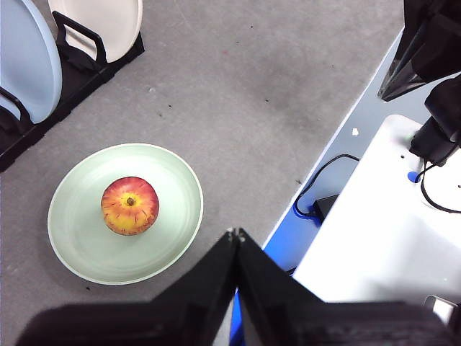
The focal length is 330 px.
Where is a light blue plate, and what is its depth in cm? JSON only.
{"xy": [31, 76], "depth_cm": 47.2}
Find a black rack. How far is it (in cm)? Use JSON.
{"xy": [85, 73], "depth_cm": 56.2}
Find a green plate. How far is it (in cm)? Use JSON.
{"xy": [103, 256], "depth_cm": 42.8}
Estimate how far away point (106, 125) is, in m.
0.53
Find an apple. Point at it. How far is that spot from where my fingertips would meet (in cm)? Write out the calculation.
Where the fingertips would meet: at (235, 239), depth ~ 13.3 cm
Apple: at (130, 205), depth ~ 42.0 cm
Forward = object depth - fingertip depth = 42.0 - 13.3 = 28.7 cm
Right of the fingertips ~ -13.4 cm
Down from the fingertips ~ 1.5 cm
Total distance = sqrt(forward**2 + right**2 + down**2) = sqrt(28.7**2 + (-13.4)**2 + 1.5**2) = 31.7 cm
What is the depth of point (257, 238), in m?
0.45
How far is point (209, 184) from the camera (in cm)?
48.8
